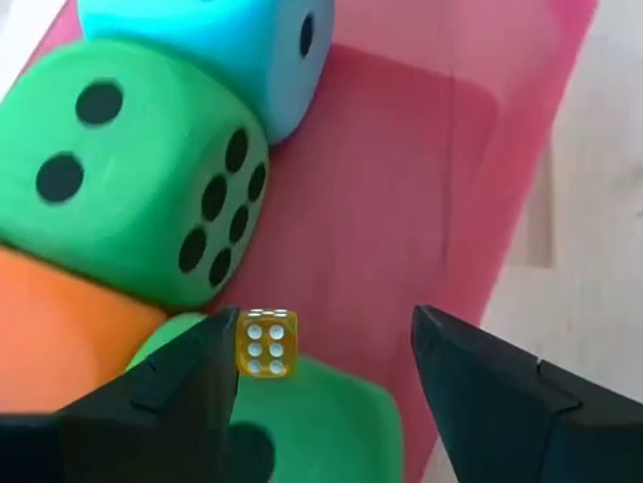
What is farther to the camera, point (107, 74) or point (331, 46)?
point (331, 46)

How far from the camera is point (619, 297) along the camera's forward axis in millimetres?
185

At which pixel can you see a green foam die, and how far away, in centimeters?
(319, 416), 10.6 centimeters

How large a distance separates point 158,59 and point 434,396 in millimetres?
128

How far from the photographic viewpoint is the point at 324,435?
10.5cm

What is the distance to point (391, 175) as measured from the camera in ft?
0.67

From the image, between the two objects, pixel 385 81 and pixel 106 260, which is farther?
pixel 385 81

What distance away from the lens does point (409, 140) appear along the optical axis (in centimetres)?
20.9

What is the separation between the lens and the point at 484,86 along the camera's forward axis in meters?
0.21

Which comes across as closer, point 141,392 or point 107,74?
point 141,392

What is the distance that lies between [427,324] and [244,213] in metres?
0.10

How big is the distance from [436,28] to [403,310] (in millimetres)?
143

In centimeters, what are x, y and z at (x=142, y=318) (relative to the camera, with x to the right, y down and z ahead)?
(-5.5, 2.4, 13.0)

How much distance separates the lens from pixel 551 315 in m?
0.18

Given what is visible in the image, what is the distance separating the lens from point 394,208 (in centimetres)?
20.1

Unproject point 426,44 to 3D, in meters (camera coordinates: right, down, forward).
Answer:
(0.052, -0.098, 0.222)

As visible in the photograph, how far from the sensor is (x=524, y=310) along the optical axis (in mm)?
186

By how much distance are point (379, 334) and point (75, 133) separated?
0.14 metres
